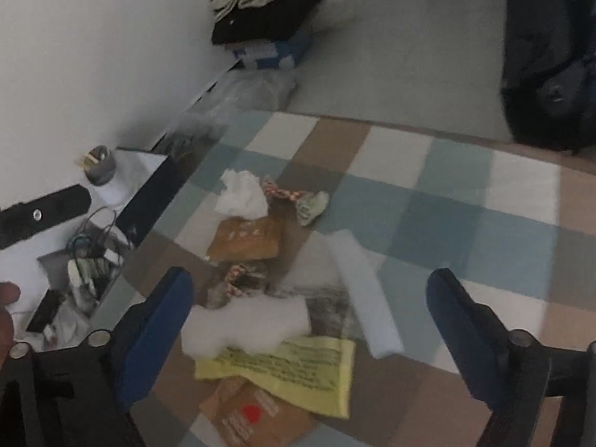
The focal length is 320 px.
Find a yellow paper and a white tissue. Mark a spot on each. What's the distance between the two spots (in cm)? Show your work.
Yellow paper: at (308, 371), depth ≈ 17.9 cm
White tissue: at (244, 200), depth ≈ 27.5 cm
Difference across the image ≈ 11.9 cm
Depth difference = 27.5 - 17.9 = 9.6 cm
Straight-line distance = sqrt(difference across the image^2 + depth difference^2) = sqrt(11.9^2 + 9.6^2) = 15.3 cm
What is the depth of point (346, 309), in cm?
20.7
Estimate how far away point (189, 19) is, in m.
1.108
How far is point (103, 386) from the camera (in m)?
0.047
